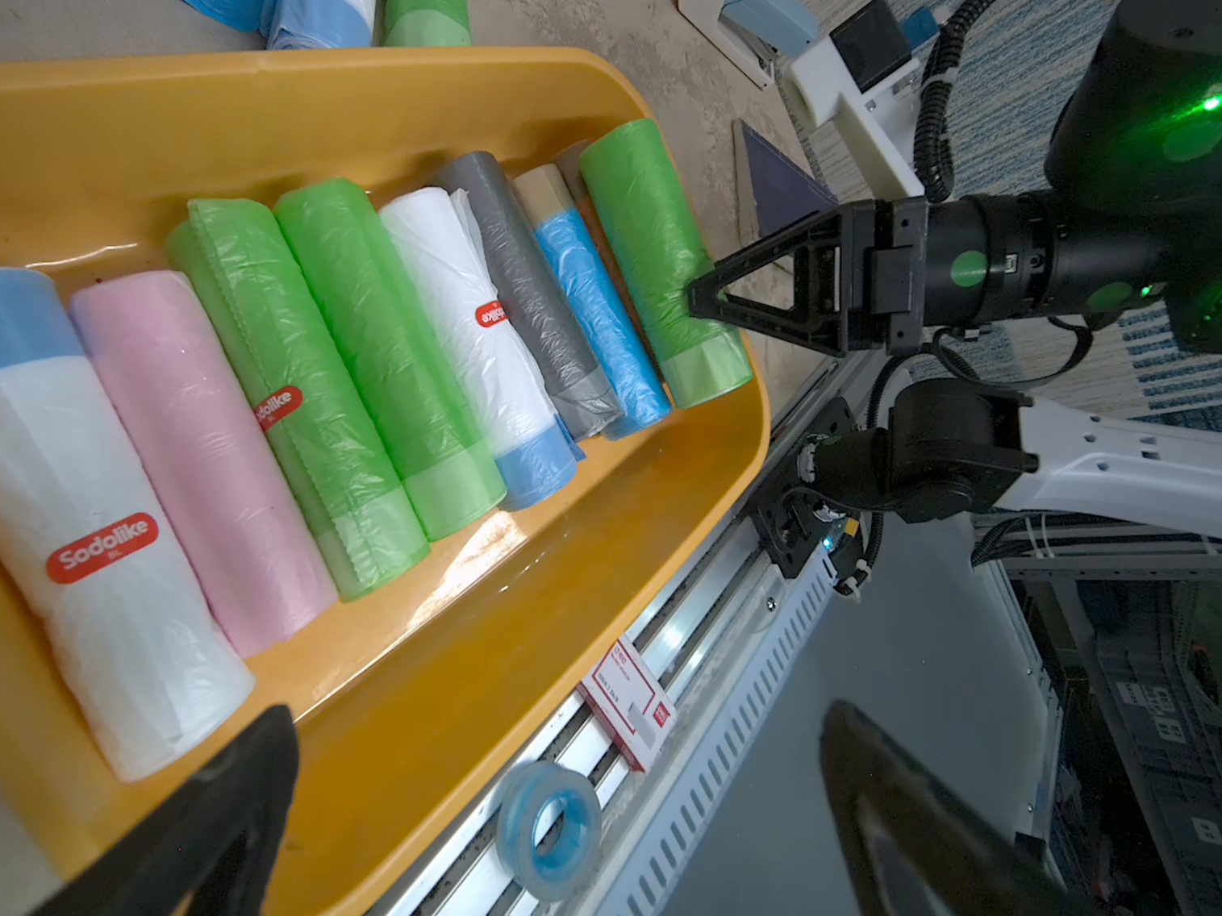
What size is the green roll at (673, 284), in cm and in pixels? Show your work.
Actual size: about 14.2 cm
Edge pixels: (611, 132), (718, 396)
Size in the image = sqrt((718 - 611)^2 + (396 - 132)^2) = 285 px
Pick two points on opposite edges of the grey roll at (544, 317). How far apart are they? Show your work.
Actual size: about 14.5 cm
Edge pixels: (459, 159), (603, 427)
Size in the image = sqrt((603 - 459)^2 + (427 - 159)^2) = 304 px
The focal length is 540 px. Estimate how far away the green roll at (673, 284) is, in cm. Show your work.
Depth = focal length * actual size / size in the image = 540 * 14.2 / 285 = 26.9 cm
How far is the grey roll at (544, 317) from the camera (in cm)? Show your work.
Depth = focal length * actual size / size in the image = 540 * 14.5 / 304 = 25.8 cm
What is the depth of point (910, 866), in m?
0.07
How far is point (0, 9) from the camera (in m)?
0.21
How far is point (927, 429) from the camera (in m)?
0.36
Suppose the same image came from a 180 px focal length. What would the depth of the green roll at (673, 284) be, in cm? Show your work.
Depth = focal length * actual size / size in the image = 180 * 14.2 / 285 = 9.0 cm
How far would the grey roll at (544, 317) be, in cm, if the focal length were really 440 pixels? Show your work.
Depth = focal length * actual size / size in the image = 440 * 14.5 / 304 = 21.0 cm
